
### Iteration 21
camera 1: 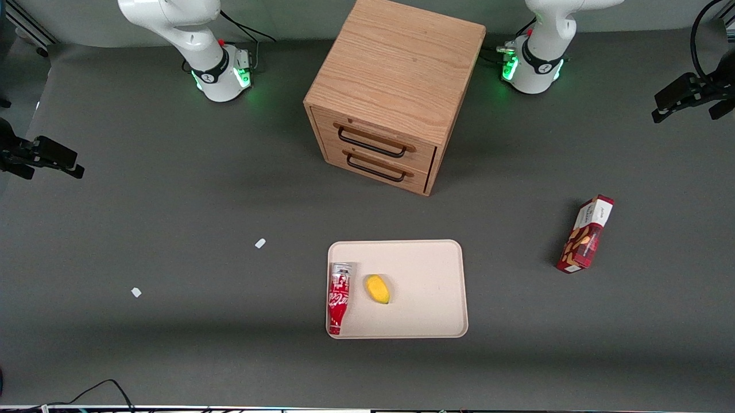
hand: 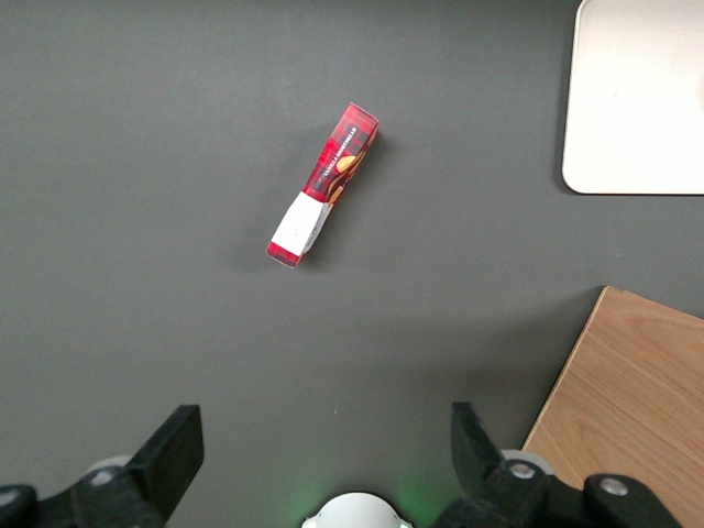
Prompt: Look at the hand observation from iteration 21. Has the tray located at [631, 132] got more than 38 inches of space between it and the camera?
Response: No


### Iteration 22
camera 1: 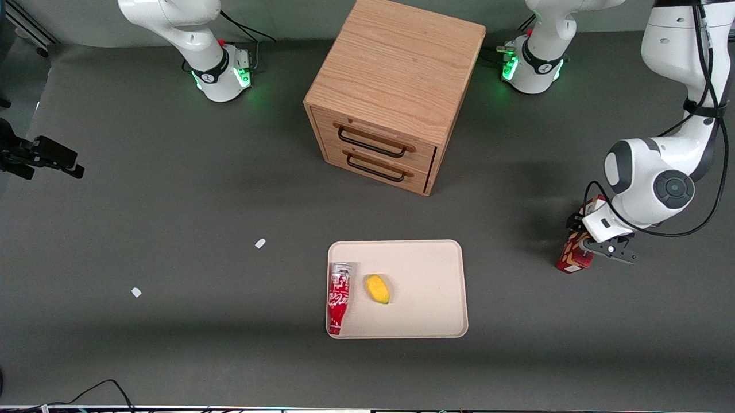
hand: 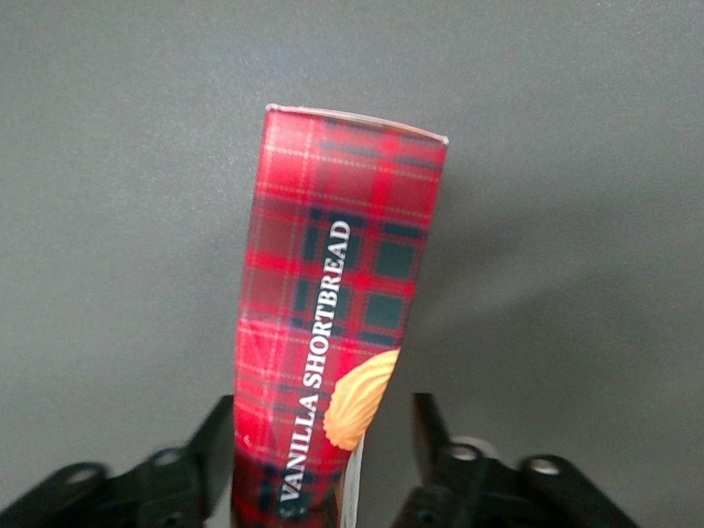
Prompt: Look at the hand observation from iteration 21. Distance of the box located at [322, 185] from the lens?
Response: That's 20.1 inches.

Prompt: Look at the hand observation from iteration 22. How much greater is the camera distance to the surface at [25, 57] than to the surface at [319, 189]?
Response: Just about 3.8 inches.

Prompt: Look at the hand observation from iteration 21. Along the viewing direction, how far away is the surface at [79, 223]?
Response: Around 25.0 inches.

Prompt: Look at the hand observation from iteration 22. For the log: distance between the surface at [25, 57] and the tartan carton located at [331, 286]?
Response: approx 7.6 inches

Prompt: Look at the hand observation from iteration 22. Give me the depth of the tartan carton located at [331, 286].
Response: Close to 3.8 inches.

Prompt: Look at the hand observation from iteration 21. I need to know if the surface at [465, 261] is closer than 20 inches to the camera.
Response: No

